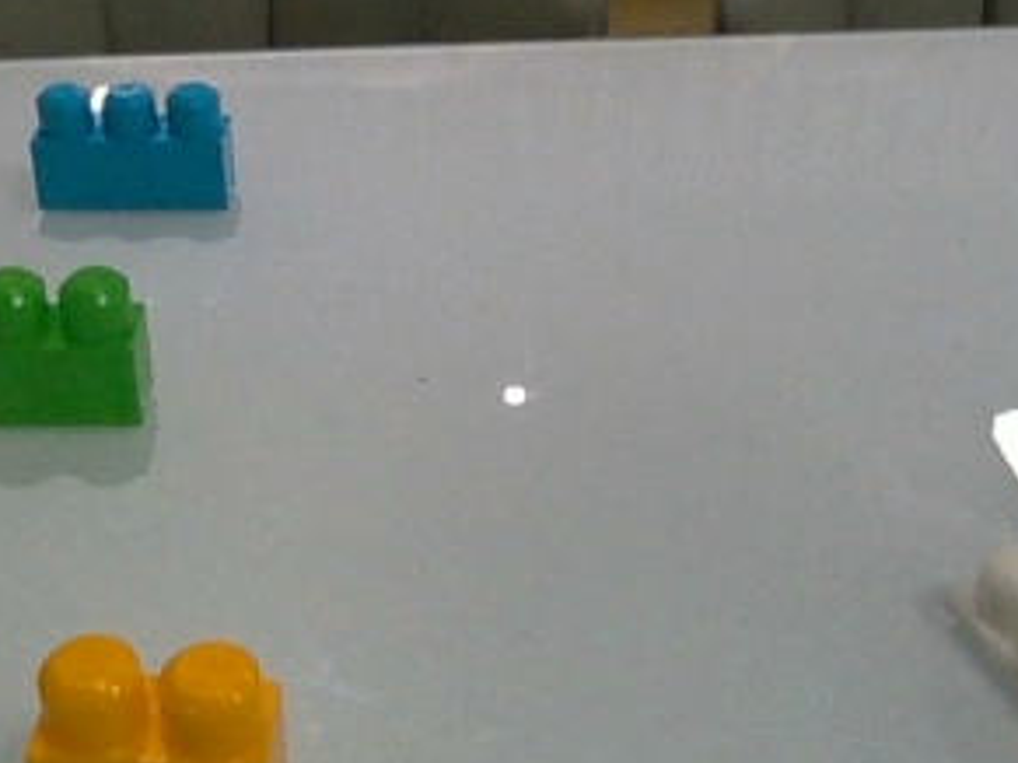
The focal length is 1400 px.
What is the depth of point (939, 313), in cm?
60.7
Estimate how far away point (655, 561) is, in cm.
47.1
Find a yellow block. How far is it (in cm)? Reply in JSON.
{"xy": [159, 747], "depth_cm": 35.7}
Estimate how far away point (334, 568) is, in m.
0.47
